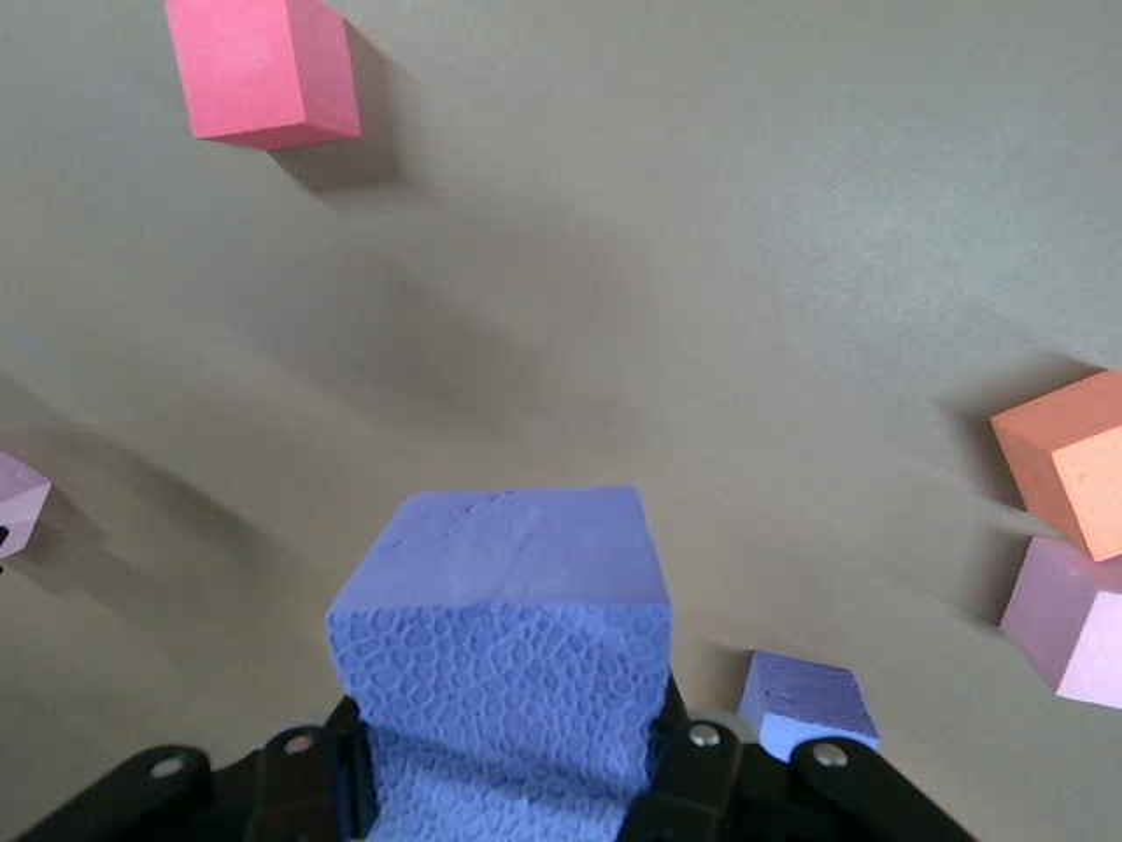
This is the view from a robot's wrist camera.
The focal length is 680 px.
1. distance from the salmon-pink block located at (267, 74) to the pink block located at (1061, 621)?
~46.3 cm
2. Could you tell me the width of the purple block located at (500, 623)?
About 5.9 cm, judging by the image.
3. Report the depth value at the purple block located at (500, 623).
It's about 11.4 cm away.
